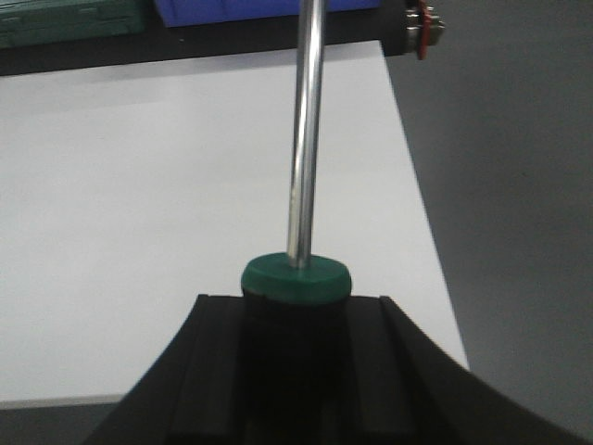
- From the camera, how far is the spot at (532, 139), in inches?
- ~67.7 in
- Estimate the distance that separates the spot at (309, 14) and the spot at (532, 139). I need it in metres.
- ~1.848 m
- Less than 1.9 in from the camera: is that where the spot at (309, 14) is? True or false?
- false
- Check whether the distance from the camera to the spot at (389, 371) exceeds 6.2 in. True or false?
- false
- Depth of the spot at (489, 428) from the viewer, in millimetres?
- ~65 mm
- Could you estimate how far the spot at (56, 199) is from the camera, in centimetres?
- ~69.0 cm
